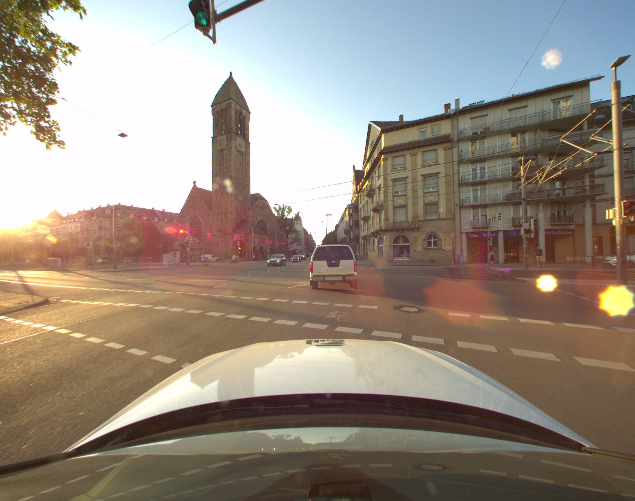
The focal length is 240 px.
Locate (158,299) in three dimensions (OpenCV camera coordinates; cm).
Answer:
(-582, 178, 848)

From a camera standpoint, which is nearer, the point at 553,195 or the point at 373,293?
the point at 373,293

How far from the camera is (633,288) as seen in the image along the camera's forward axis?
8.62 meters

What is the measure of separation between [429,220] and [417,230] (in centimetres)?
196

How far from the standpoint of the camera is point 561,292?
8180 mm

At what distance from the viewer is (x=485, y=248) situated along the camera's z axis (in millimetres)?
38953

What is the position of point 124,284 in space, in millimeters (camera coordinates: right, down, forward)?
(-12052, 2108, 14470)

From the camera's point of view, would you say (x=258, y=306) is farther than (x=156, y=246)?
No

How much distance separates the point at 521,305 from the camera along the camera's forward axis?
6.43 metres

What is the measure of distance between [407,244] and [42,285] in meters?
34.2

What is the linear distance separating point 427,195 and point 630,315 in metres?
27.8

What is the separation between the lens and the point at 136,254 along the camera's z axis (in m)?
67.5

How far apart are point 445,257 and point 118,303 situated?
31.4m

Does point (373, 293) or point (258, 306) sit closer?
point (258, 306)

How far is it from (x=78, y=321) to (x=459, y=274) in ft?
56.1

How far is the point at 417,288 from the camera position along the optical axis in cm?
937

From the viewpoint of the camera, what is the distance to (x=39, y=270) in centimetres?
3088

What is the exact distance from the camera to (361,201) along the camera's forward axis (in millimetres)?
54787

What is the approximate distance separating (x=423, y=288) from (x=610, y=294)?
550 centimetres

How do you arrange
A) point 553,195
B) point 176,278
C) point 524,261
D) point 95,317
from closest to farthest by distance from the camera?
point 95,317, point 176,278, point 553,195, point 524,261

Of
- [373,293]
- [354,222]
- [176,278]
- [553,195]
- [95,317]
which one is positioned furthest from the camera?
[354,222]

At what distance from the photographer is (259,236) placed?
200 feet

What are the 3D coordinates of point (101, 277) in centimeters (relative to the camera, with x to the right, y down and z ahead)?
(-1787, 229, 1925)
